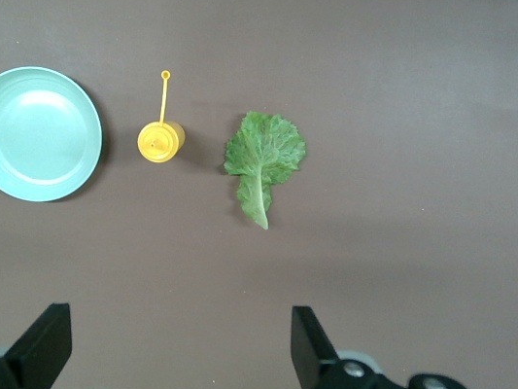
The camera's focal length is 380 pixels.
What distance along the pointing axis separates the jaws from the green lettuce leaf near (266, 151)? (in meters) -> 0.408 meters
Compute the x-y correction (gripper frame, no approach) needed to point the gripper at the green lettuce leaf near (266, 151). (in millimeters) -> right by 100 millimeters and up by 52 millimeters
